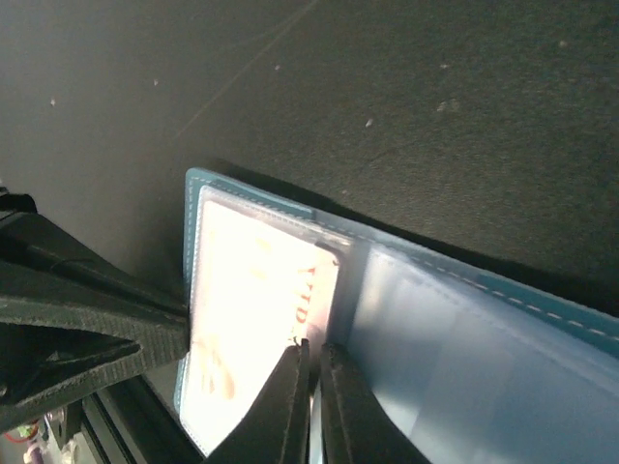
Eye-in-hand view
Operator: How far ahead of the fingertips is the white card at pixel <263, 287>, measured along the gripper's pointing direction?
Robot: about 17 millimeters
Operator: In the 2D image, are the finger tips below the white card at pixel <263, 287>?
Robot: yes
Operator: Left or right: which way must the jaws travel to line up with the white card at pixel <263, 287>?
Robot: left
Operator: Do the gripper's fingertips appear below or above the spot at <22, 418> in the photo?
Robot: above
